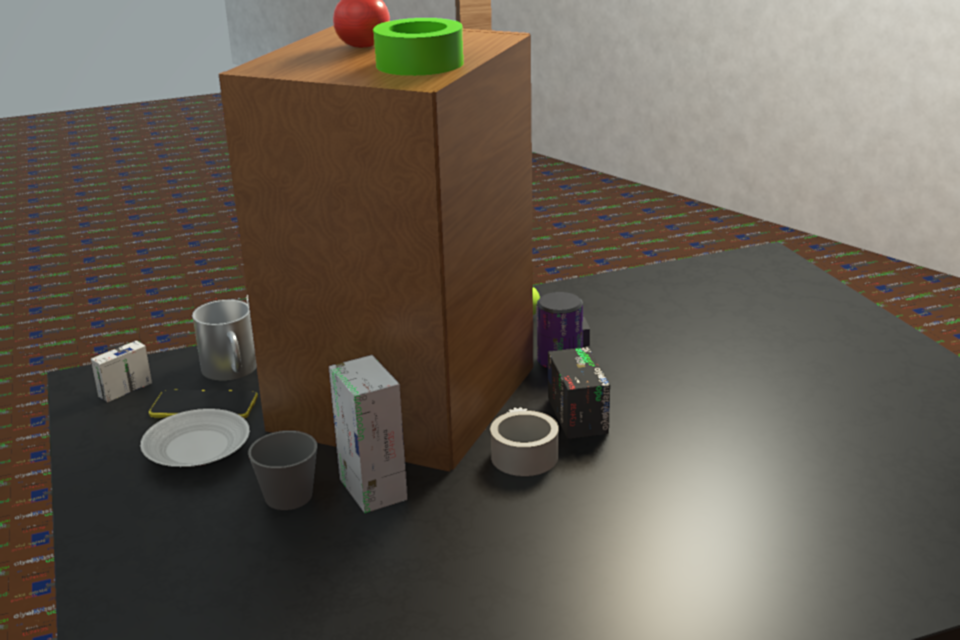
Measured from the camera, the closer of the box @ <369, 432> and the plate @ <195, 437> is the box.
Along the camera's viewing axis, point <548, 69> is 15.8 ft out.
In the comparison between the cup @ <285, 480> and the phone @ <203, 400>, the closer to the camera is the cup.
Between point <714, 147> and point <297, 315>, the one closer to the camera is point <297, 315>.
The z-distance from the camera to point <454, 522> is 4.9 ft.
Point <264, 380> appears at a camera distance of 5.5 ft.
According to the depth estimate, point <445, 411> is 5.1 ft from the camera.
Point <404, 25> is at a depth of 4.9 ft.
